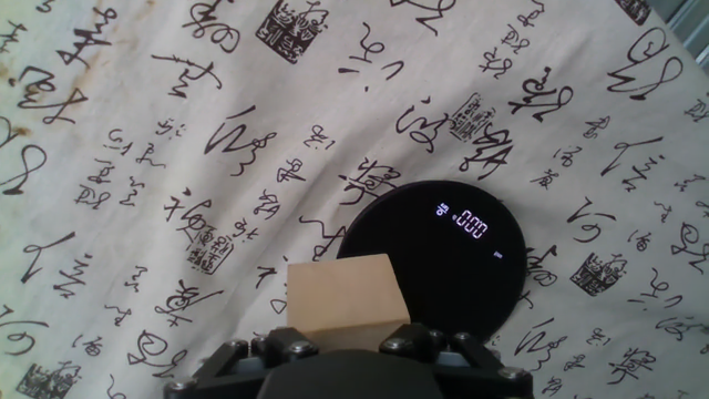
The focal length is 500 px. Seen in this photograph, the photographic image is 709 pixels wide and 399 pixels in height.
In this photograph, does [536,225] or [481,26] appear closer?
[481,26]

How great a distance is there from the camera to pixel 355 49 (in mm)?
324

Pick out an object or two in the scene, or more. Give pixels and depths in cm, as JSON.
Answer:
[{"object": "scale", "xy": [435, 257], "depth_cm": 35.7}]

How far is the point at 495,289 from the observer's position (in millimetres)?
373

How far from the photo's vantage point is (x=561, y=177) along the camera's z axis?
0.37 m

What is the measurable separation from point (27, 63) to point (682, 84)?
42.4 centimetres

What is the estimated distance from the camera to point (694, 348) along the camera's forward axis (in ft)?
1.48

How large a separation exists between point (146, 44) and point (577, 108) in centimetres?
28.7

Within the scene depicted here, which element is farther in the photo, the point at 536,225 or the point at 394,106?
the point at 536,225

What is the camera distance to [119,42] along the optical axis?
30.3cm

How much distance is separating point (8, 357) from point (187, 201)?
6.74 inches

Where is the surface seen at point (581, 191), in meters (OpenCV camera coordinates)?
(0.168, -0.003, 0.378)

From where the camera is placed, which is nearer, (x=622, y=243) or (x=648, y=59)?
(x=648, y=59)

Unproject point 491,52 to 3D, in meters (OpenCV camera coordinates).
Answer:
(0.087, -0.093, 0.328)

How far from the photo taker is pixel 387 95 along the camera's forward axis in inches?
13.04

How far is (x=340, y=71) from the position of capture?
1.072ft

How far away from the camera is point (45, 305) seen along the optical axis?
34.2 cm

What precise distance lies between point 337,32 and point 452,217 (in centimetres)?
14.6
